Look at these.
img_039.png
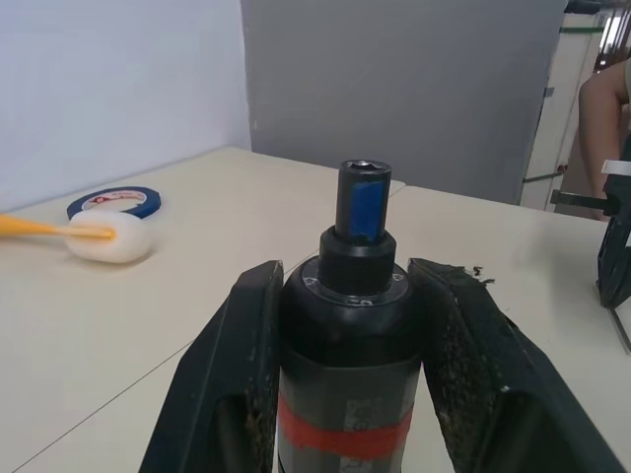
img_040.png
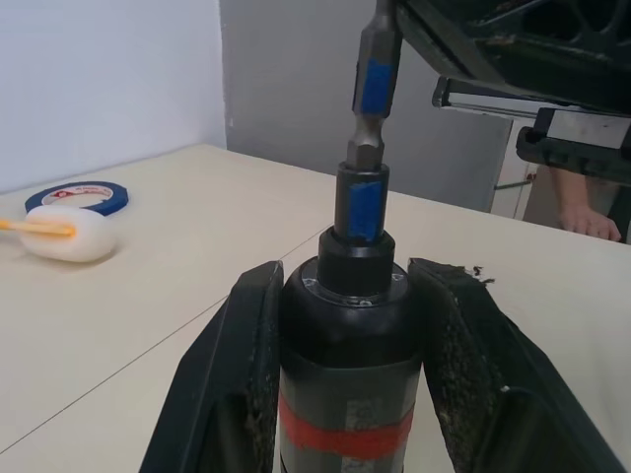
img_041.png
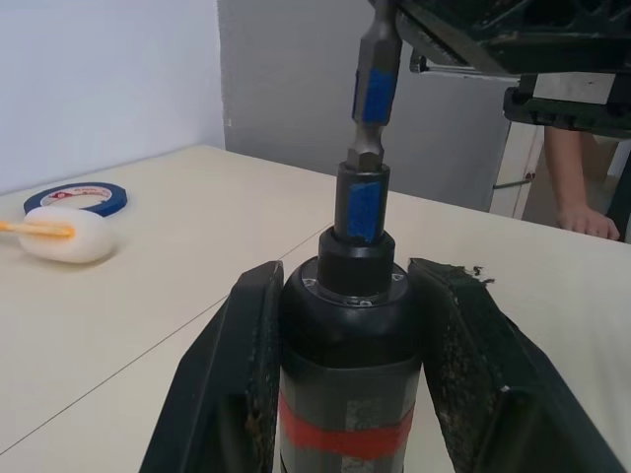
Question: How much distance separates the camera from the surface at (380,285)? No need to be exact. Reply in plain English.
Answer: The camera sees the surface at (380,285) at a depth of 79 mm.

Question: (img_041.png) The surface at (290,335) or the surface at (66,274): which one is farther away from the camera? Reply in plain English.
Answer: Of the surface at (290,335) and the surface at (66,274), the camera is farther from the surface at (66,274).

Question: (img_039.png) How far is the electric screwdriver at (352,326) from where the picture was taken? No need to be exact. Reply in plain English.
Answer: The electric screwdriver at (352,326) lies at roughly 74 mm from the camera.

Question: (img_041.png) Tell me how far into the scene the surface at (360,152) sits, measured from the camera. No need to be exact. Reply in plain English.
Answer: Along the camera's viewing axis, the surface at (360,152) is 74 mm out.

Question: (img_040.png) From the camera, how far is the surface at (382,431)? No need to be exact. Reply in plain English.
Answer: The camera is separated from the surface at (382,431) by 83 mm.

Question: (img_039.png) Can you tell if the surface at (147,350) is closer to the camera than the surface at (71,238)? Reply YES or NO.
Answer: YES

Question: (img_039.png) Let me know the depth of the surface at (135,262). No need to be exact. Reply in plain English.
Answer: Along the camera's viewing axis, the surface at (135,262) is 383 mm out.

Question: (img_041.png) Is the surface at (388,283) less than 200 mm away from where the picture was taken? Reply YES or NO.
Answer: YES

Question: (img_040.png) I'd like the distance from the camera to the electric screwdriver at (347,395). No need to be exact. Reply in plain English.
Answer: The estimated depth of the electric screwdriver at (347,395) from the camera is 79 mm.

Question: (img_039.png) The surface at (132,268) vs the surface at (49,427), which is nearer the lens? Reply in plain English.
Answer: Depth-wise, of the surface at (132,268) and the surface at (49,427), the nearer is the surface at (49,427).

